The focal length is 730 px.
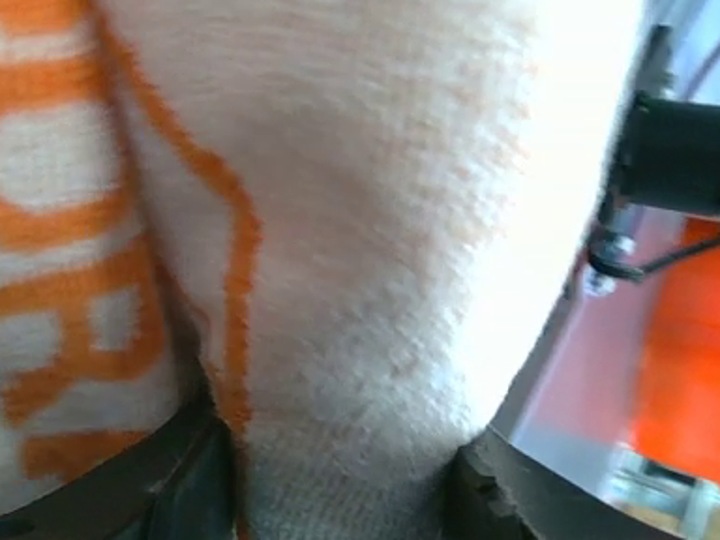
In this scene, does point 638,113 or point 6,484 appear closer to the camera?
point 6,484

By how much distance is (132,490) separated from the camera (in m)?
0.085

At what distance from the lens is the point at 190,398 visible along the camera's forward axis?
123 mm

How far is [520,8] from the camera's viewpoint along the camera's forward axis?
8.0 cm

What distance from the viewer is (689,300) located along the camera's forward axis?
67.2 cm

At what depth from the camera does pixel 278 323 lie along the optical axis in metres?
0.098

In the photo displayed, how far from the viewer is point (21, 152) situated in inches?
3.59

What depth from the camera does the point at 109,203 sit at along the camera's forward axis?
10.0cm

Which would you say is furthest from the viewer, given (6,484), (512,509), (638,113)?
(638,113)

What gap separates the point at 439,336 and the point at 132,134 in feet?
0.159

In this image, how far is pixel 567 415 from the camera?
488mm

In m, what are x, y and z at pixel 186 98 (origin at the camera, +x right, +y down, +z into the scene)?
(-0.021, -0.021, 0.089)

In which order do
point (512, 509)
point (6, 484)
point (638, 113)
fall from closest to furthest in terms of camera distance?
point (512, 509) < point (6, 484) < point (638, 113)

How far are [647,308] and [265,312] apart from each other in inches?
25.20

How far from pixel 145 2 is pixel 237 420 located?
0.194ft

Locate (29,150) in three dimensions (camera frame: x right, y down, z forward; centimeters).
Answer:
(-4.2, -1.5, 9.2)

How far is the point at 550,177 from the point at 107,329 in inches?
2.57

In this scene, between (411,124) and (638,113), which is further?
(638,113)

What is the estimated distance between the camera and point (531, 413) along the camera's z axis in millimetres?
412

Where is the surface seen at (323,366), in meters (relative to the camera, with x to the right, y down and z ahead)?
(-0.005, 0.013, 0.099)

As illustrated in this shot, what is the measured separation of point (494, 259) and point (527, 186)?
0.033ft

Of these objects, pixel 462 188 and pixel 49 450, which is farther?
pixel 49 450
